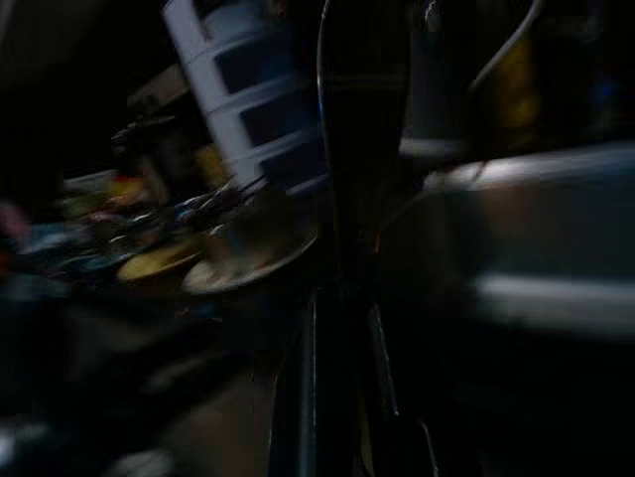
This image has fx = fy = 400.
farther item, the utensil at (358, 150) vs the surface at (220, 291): The surface at (220, 291).
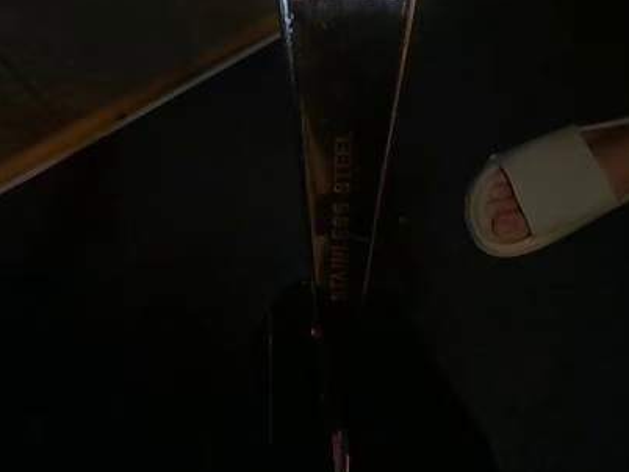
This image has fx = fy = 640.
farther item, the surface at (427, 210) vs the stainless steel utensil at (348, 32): The surface at (427, 210).
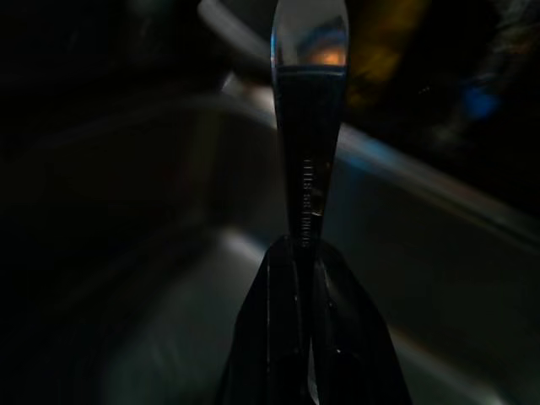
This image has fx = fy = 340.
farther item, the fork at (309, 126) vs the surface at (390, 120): The surface at (390, 120).
